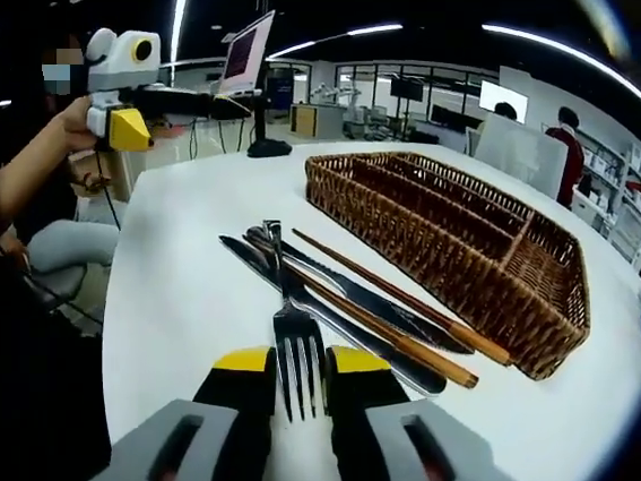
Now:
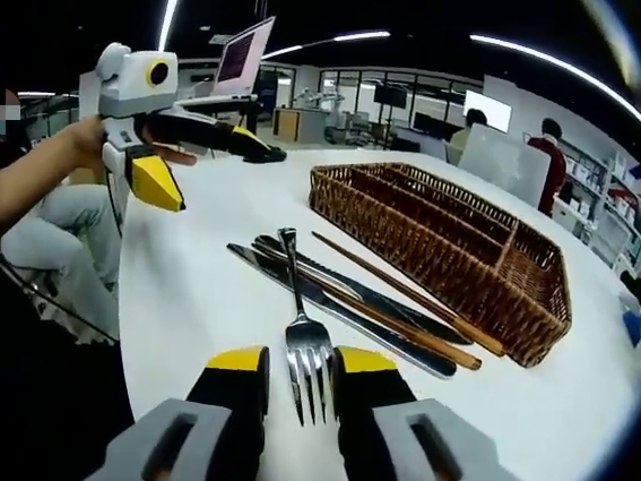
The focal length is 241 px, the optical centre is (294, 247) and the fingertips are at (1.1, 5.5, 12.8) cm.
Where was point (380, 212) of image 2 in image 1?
[371, 200]
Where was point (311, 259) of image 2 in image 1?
[301, 252]
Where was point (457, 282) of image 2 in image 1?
[457, 279]
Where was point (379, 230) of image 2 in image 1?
[372, 220]
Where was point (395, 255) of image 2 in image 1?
[390, 247]
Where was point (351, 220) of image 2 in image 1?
[345, 210]
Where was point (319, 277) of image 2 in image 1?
[306, 272]
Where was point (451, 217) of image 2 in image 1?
[455, 206]
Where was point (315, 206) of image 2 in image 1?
[311, 198]
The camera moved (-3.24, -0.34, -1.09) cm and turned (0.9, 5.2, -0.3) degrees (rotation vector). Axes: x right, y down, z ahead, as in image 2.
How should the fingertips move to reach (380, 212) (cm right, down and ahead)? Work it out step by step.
Match in image 1: (371, 200)
Lens distortion: small
Without the rotation = (371, 200) rotated by (-0.9, -5.2, 0.3) degrees = (348, 205)
Parallax in x = 348 - 380 = -32 px
Pixels from centre = 348 - 294 = 54 px
Depth = (focal length · move right - pixels from centre · move ahead) / parallax = (241 · (-3.24) - 54 · (-1.09)) / (-32) = (-780.84 - (-58.86)) / (-32) = -721.98 / (-32) = 22.6 cm
Right of the camera ≈ 8.6 cm
Down from the camera ≈ -3.5 cm
Offset = (right, down, depth) - fingertips = (8.6, -3.5, 22.6) - (1.1, 5.5, 12.8) = (7.5, -9.0, 9.8) cm
Between the fingers? no
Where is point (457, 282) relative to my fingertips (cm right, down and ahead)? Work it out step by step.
Match in image 1: (457, 279)
Lens distortion: too large to triangulate
Depth by eye ≈ 17.3 cm
Right of the camera ≈ 14.2 cm
Down from the camera ≈ 3.0 cm
Offset = (right, down, depth) - fingertips = (14.2, 3.0, 17.3) - (1.1, 5.5, 12.8) = (13.1, -2.5, 4.5) cm
Between the fingers? no
